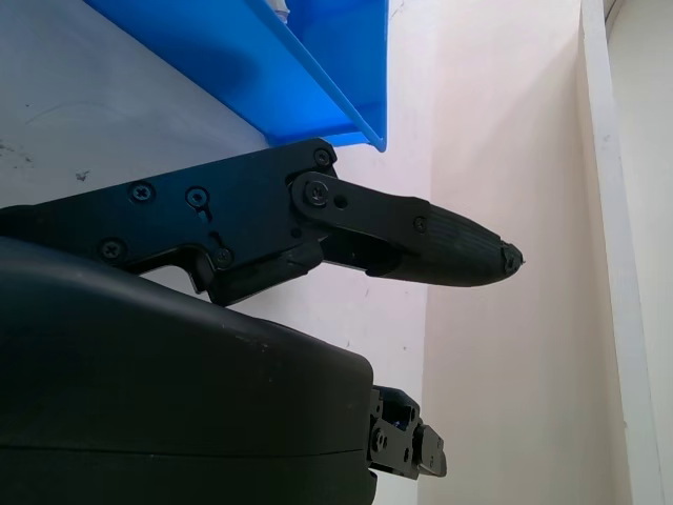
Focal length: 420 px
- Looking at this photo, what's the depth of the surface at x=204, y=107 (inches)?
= 9.5
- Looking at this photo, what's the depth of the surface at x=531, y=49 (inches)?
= 26.9
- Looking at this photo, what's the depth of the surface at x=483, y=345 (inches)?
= 22.9
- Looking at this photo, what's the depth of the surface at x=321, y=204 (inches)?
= 3.4
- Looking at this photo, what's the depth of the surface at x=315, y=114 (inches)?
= 9.9
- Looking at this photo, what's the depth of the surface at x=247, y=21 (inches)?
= 7.4
